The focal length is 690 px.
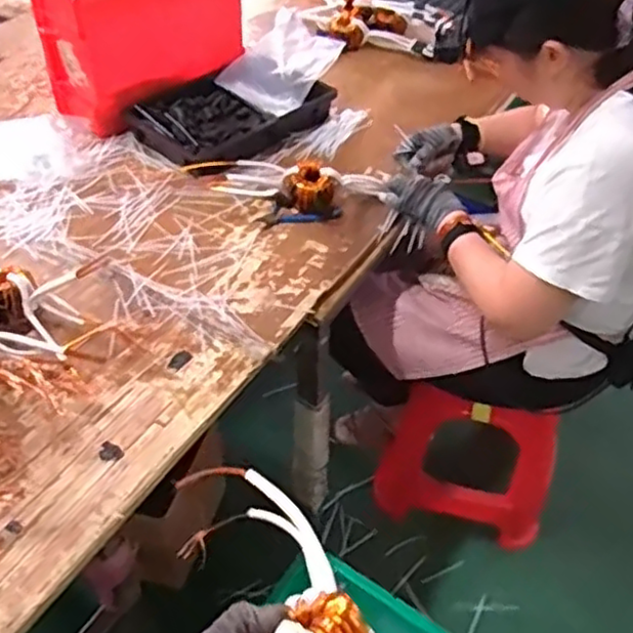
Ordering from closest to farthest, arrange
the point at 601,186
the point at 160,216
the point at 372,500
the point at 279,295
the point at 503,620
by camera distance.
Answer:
the point at 601,186 → the point at 279,295 → the point at 160,216 → the point at 503,620 → the point at 372,500

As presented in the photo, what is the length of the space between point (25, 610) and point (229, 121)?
0.966 metres

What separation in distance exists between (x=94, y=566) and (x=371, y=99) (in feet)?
3.432

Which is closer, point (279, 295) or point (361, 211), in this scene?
point (279, 295)

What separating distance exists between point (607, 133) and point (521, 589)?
993 millimetres

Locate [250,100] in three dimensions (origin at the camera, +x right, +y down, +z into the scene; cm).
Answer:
(-13.6, -44.4, 139.8)

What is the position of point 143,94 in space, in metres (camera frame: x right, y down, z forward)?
(-0.342, -0.439, 1.348)

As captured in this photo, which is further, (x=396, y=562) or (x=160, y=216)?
(x=396, y=562)

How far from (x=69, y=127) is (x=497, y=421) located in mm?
1009

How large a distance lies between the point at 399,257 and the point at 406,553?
0.661m

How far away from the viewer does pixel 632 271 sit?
956mm

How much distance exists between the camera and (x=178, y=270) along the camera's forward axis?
42.76 inches

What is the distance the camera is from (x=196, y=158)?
1.235m

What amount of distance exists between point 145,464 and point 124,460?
0.093ft

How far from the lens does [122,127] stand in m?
1.356

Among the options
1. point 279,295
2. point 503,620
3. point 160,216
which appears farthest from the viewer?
point 503,620

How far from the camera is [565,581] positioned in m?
1.509

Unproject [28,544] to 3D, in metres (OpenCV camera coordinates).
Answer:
(-0.316, 0.249, 0.788)

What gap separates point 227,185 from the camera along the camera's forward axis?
4.036 ft

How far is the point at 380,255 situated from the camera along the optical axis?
1.159 metres

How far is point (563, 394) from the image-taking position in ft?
3.955

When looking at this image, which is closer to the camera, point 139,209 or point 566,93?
point 566,93

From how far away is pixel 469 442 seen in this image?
1717 millimetres
